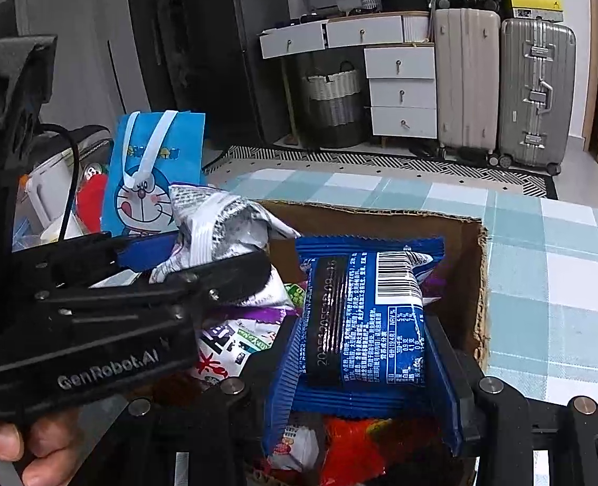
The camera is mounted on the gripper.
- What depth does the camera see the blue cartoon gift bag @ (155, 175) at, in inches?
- 20.8in.
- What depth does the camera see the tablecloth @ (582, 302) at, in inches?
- 7.9in.
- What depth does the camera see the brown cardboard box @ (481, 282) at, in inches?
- 4.9in.
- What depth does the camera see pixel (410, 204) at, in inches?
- 15.1in.
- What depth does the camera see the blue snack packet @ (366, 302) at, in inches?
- 4.4in.
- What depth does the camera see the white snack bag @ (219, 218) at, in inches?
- 5.5in.
